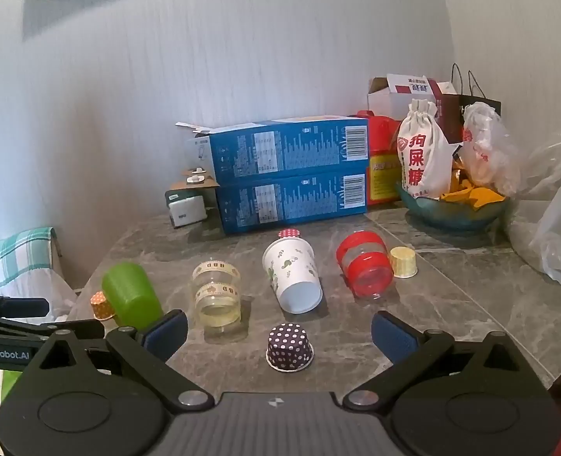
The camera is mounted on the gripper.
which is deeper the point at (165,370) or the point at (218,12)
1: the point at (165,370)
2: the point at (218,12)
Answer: 2
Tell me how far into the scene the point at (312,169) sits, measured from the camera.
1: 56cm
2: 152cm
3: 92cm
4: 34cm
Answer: 1
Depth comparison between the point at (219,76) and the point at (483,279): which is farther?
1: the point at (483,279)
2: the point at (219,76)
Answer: 2
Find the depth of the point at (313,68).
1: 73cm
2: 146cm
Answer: 1
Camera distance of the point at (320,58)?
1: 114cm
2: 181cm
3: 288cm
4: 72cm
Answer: 4
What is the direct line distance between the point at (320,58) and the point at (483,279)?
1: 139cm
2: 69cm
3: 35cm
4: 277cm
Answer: 2
